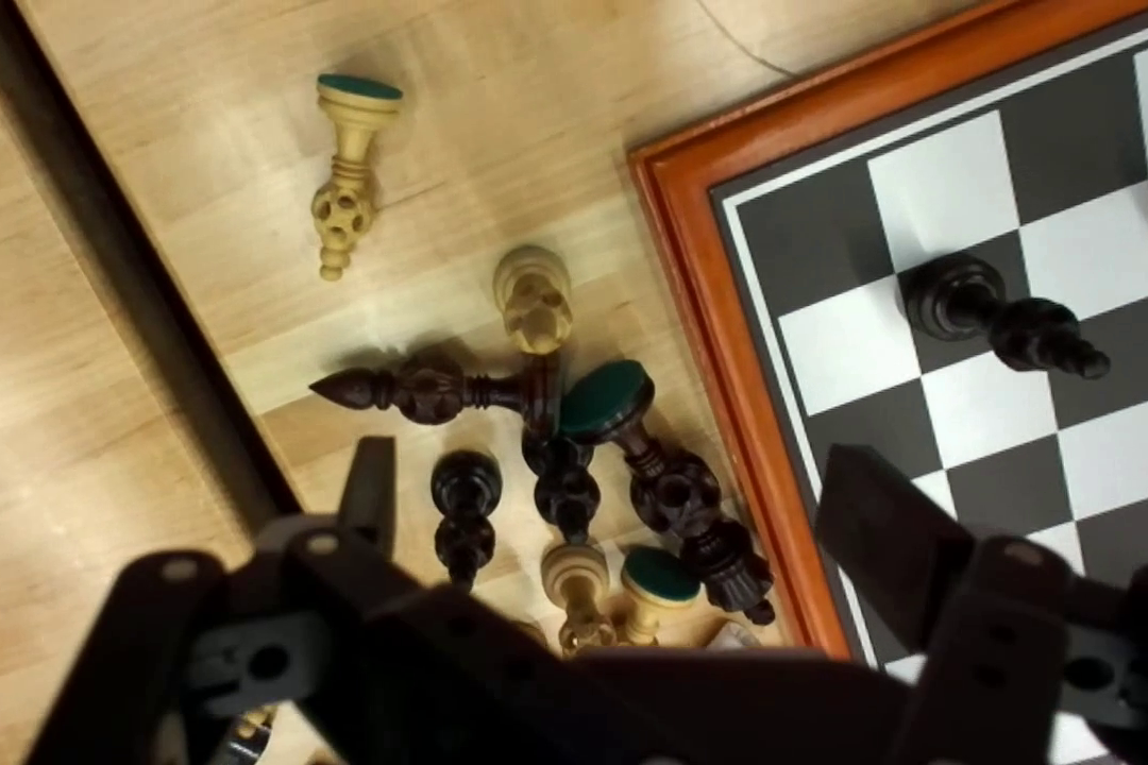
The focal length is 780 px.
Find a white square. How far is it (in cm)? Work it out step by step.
Location: (943, 179)
Opposite edges: (928, 137), (967, 248)
Apparent size = sqrt((967 - 928)^2 + (248 - 137)^2) = 118 px
True size ≈ 3.8 cm
Distance = focal length * true size / apparent size = 780 * 3.8 / 118 = 25.1 cm
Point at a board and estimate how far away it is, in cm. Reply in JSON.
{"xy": [995, 173], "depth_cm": 24.2}
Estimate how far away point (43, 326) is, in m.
0.290
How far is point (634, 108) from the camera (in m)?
0.256
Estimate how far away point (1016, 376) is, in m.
0.266
